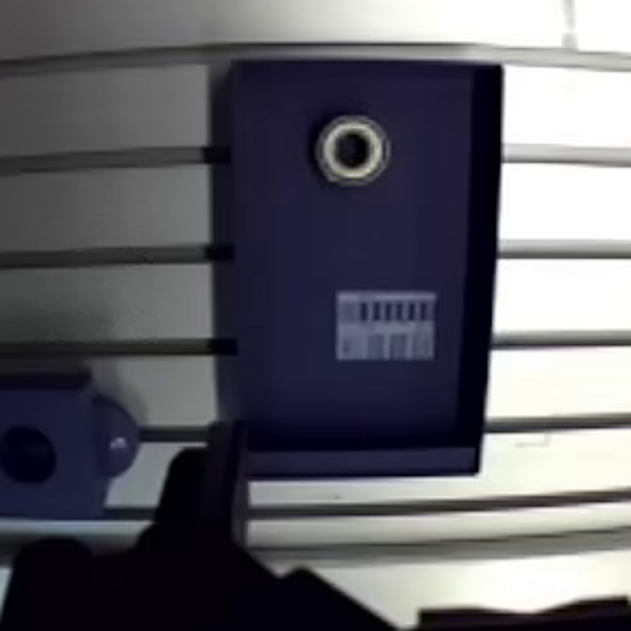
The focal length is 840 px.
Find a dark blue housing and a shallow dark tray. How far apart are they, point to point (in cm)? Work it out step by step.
Dark blue housing: pixel (33, 449), depth ≈ 44.4 cm
Shallow dark tray: pixel (355, 394), depth ≈ 44.0 cm
Offset in the image plane ≈ 17.9 cm
Depth offset = 44.4 - 44.0 = 0.4 cm
Straight-line distance = √(offset in the image plane² + depth offset²) = √(17.9² + 0.4²) = 17.9 cm
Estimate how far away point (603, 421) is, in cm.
46.1
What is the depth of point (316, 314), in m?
0.42
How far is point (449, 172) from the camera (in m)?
0.40
